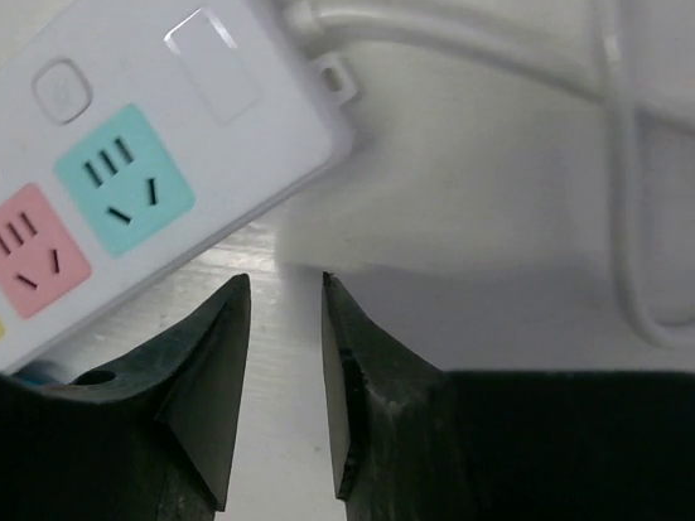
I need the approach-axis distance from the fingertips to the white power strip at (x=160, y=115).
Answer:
About 3.0 cm
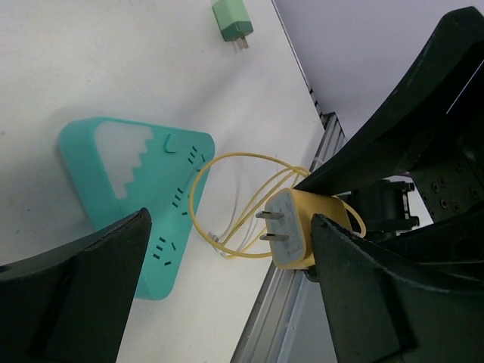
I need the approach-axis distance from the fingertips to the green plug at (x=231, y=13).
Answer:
About 30.5 cm
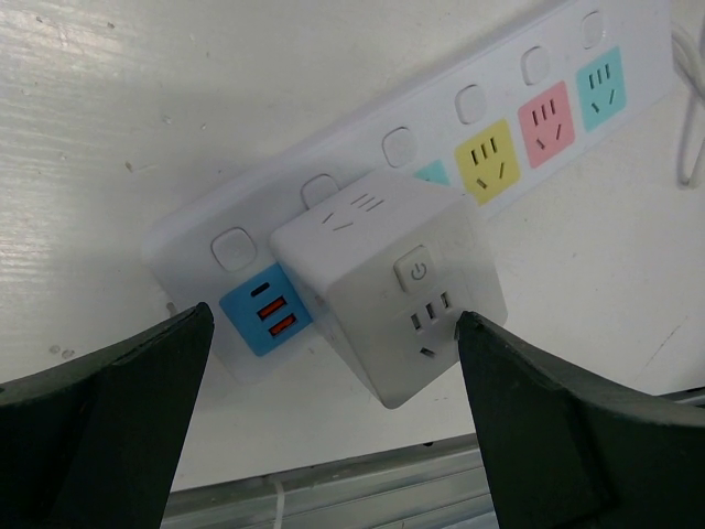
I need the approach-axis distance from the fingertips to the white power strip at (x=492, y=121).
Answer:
About 10.5 cm
